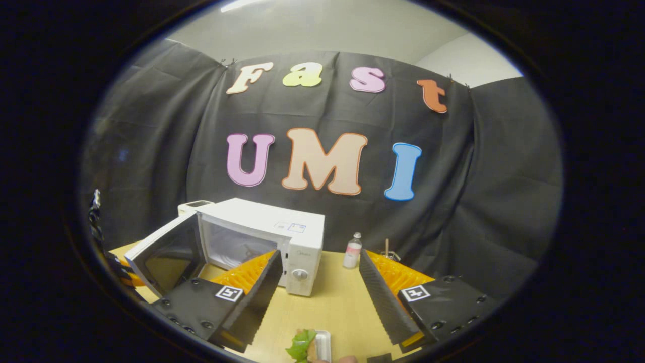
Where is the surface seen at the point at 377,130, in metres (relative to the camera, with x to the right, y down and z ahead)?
(0.245, -0.281, 0.667)

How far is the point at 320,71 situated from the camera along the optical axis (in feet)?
2.177

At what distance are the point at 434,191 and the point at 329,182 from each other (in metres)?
0.527

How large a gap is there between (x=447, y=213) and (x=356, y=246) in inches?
21.80

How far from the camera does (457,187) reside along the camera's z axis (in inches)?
25.11

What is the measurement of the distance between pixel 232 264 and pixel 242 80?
108.0 centimetres

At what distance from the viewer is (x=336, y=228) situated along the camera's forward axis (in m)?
0.727

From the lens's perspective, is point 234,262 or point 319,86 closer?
point 234,262

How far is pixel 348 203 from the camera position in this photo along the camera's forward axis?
2.326 feet

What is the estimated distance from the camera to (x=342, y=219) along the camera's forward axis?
0.719 meters

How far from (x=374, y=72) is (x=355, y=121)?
0.387 m

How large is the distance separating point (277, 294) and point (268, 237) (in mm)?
235

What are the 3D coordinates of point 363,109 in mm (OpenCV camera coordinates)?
(186, -405, 662)

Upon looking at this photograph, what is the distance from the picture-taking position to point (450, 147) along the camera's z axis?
62.5cm

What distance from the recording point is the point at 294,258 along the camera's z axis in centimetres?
36.7

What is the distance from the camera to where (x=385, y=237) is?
71.2 cm

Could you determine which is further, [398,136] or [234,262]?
[398,136]

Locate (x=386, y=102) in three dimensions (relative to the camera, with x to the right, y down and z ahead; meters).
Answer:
(0.305, -0.458, 0.648)

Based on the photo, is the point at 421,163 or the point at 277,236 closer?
the point at 277,236

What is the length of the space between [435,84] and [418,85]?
14.5cm

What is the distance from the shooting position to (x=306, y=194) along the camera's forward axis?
0.718m
